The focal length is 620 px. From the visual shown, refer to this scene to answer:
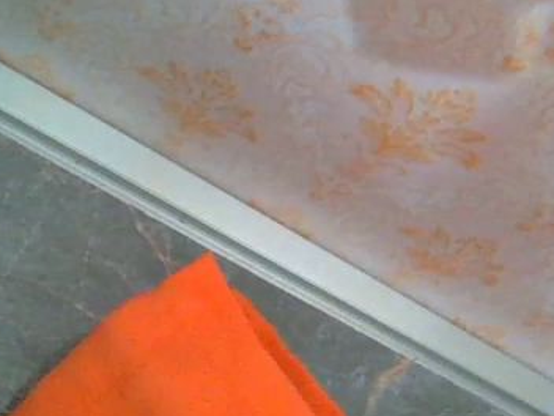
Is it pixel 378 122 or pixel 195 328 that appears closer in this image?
pixel 378 122

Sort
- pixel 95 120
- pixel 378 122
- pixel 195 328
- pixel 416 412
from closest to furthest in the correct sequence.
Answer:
1. pixel 378 122
2. pixel 195 328
3. pixel 95 120
4. pixel 416 412

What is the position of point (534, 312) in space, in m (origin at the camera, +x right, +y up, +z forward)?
(0.134, -0.055, 0.328)

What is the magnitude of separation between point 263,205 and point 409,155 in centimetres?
9.2

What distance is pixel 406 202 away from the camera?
0.28m

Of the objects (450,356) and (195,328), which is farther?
(450,356)

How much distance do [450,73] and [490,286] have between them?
0.483 ft

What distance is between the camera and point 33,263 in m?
0.25

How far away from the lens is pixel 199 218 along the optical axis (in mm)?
299

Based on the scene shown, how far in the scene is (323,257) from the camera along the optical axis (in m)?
0.32

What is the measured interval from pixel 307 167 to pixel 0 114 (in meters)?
0.14

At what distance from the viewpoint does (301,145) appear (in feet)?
0.89

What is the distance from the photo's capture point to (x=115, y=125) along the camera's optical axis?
30.0cm

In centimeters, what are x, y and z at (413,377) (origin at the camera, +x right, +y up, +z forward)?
(7.0, -8.8, 32.3)

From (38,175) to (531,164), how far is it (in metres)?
0.20

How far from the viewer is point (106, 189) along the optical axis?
11.15 inches

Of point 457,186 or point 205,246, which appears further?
point 205,246

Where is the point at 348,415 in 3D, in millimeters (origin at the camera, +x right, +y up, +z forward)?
(34, -100, 299)

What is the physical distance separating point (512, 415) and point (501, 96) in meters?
0.21

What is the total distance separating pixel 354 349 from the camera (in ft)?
1.03

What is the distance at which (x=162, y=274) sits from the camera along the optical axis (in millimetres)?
278

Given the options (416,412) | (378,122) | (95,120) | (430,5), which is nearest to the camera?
(430,5)
